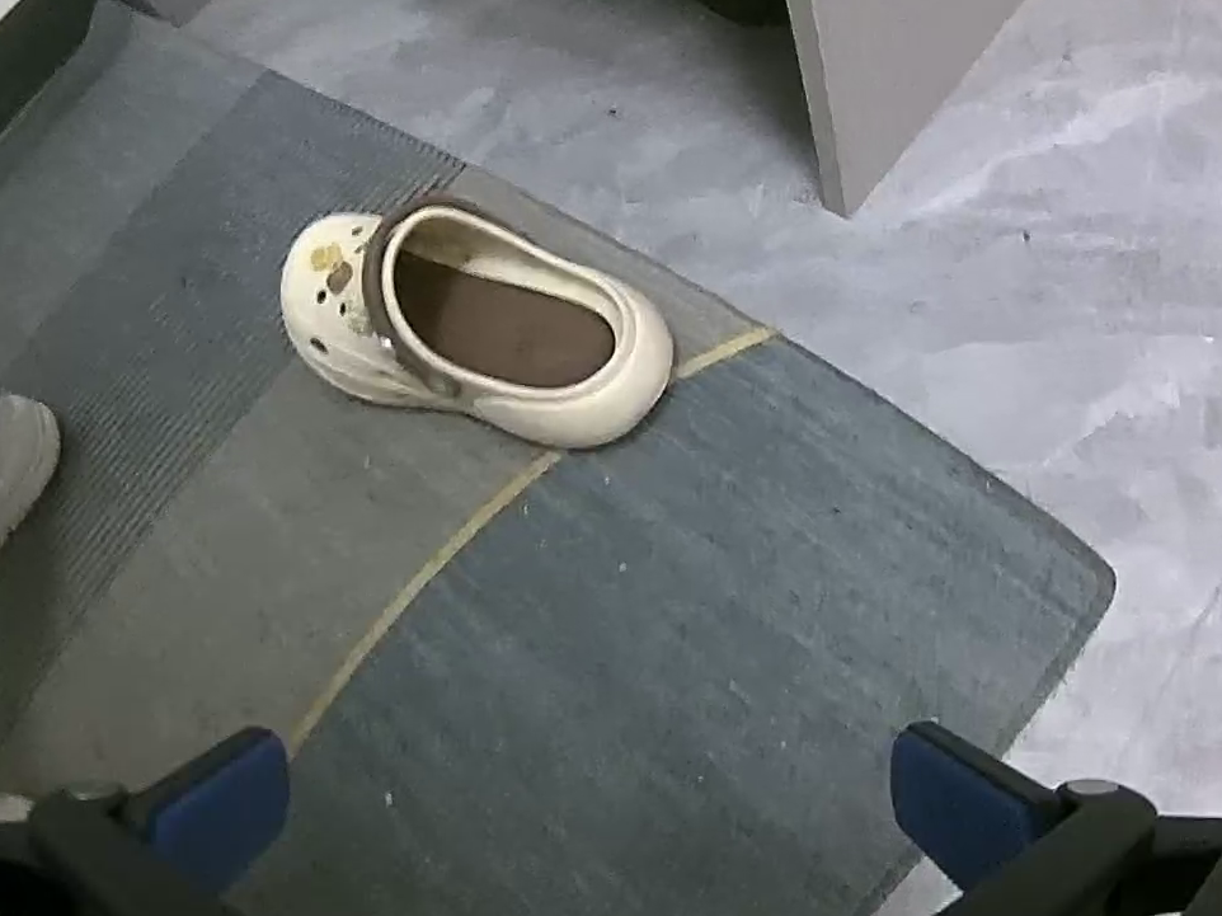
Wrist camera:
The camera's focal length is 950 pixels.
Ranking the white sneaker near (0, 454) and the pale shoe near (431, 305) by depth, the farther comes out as the white sneaker.
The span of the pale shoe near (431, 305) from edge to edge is 4 inches.
